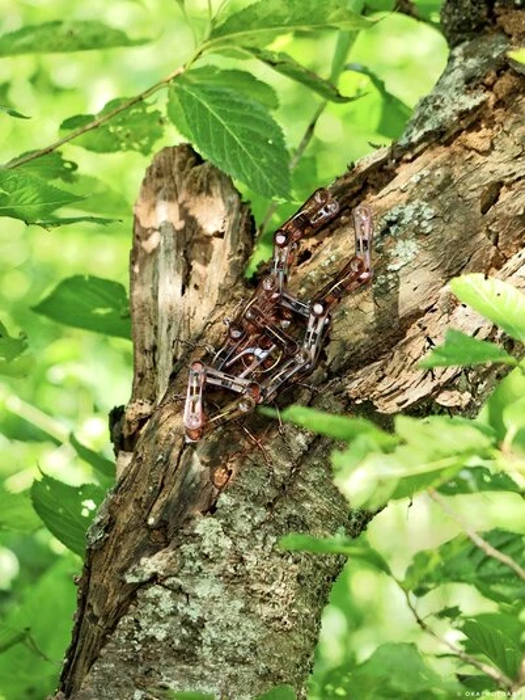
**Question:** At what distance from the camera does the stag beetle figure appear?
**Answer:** Approx. 33.1 inches

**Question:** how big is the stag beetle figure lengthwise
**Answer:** Approx. 5.8 inches

